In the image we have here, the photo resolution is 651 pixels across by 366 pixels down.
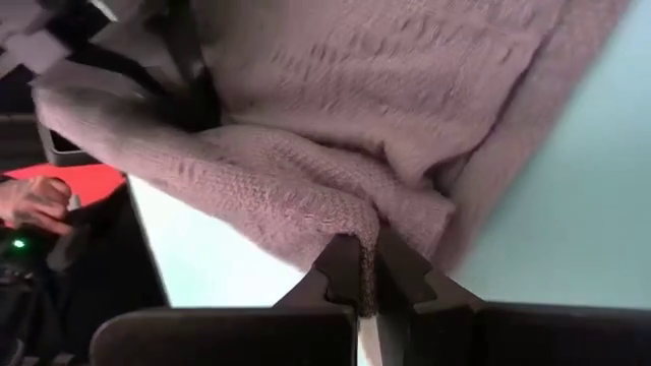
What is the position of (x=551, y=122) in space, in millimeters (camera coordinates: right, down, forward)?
(68, -19, 98)

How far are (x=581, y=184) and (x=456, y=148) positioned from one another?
3.6 cm

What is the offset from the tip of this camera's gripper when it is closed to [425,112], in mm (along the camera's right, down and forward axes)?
(25, -45, 10)

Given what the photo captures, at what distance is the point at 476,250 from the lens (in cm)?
11.5

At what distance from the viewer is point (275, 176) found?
12.1cm

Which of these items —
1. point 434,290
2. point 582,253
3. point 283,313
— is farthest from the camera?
point 582,253

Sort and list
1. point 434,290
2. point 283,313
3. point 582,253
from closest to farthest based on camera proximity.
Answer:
1. point 283,313
2. point 434,290
3. point 582,253

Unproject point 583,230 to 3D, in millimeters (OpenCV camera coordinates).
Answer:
(75, 13, 95)

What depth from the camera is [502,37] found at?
103 millimetres

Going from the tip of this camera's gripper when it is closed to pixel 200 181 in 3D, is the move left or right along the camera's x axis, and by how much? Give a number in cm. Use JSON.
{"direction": "left", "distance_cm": 5.9}

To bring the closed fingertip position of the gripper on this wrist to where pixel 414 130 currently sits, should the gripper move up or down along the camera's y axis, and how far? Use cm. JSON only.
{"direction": "up", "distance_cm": 3.8}

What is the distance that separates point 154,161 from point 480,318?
0.459 ft

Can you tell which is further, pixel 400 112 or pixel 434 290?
pixel 400 112

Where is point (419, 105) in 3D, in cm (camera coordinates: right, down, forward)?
(3.4, -2.9, 12.0)

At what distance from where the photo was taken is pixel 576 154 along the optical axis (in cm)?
9.5

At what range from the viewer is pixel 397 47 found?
0.121m

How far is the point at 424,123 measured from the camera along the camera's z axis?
118 millimetres

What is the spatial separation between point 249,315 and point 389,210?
8.1 centimetres

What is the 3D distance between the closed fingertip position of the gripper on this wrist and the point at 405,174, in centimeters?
2.8

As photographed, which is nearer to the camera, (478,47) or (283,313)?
(283,313)

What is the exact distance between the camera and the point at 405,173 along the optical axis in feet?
0.372

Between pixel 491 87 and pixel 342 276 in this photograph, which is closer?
pixel 342 276

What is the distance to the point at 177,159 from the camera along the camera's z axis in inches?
5.37

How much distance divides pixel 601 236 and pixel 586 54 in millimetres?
51

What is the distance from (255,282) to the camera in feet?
0.653

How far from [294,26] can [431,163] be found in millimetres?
87
